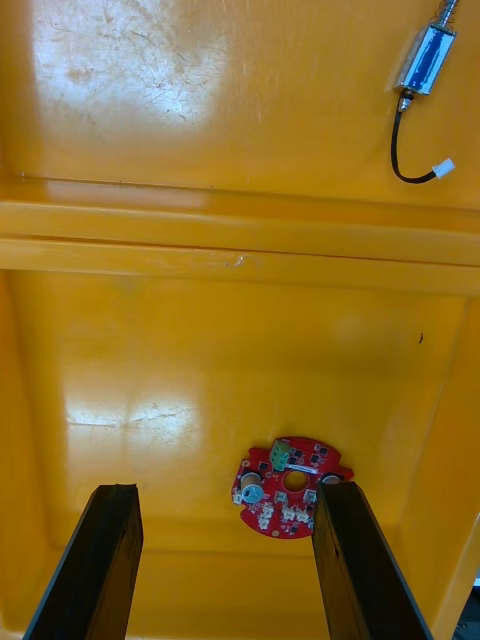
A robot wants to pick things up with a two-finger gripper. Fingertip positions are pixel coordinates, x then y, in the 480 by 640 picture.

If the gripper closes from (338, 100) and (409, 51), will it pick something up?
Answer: No

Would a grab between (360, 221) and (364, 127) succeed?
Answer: No

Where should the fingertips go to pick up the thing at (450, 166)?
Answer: [[382, 161], [444, 157]]

